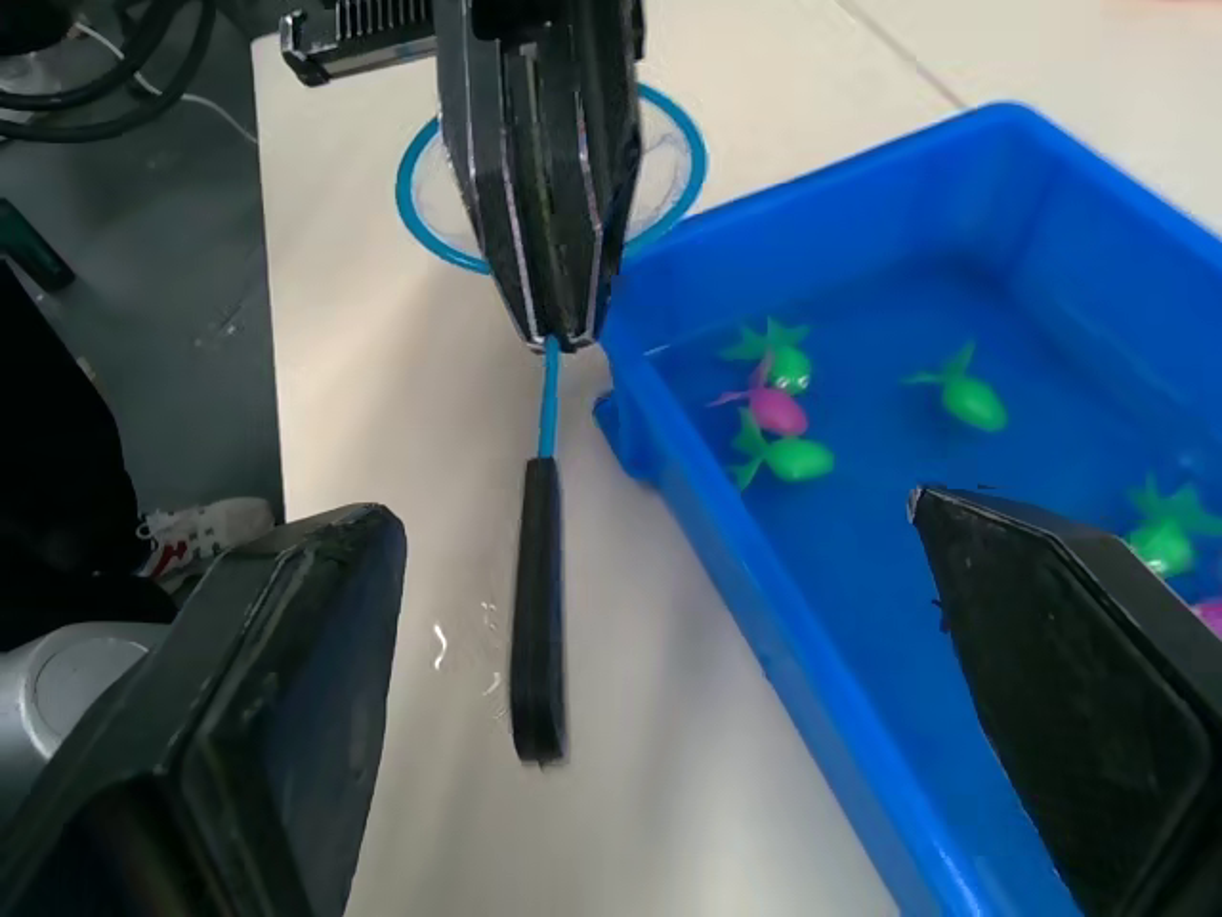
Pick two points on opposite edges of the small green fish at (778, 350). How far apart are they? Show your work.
Real size ~ 3.2 cm
Opposite edges: (741, 330), (810, 368)
Apparent size = sqrt((810 - 741)**2 + (368 - 330)**2) = 79 px
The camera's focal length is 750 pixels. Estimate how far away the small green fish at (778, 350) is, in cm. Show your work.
Distance = focal length * real size / apparent size = 750 * 3.2 / 79 = 30.4 cm
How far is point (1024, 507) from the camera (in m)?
0.080
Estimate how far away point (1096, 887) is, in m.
0.066
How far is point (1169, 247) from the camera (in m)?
0.250
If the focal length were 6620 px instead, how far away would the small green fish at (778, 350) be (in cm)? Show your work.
Distance = focal length * real size / apparent size = 6620 * 3.2 / 79 = 268.2 cm
